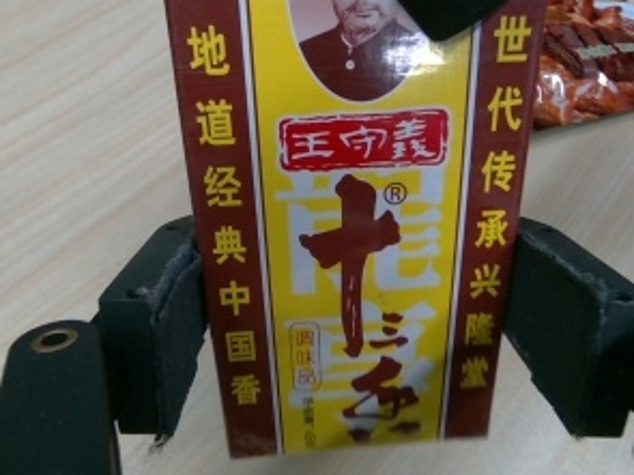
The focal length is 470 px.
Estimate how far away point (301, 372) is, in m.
0.085
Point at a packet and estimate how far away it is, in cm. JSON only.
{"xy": [617, 67], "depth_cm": 23.3}
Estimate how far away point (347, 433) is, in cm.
9.2
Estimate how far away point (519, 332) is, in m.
0.081
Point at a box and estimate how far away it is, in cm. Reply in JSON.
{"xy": [357, 123], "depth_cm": 6.8}
